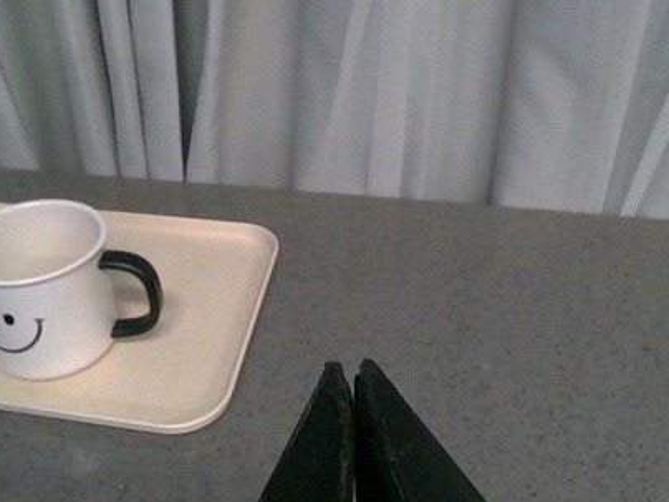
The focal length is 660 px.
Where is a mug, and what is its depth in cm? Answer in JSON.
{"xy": [30, 262], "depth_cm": 44.3}
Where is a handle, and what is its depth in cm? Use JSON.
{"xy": [116, 259], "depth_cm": 40.2}
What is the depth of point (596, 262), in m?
0.527
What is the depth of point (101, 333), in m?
0.423
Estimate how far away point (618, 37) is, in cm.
48.0
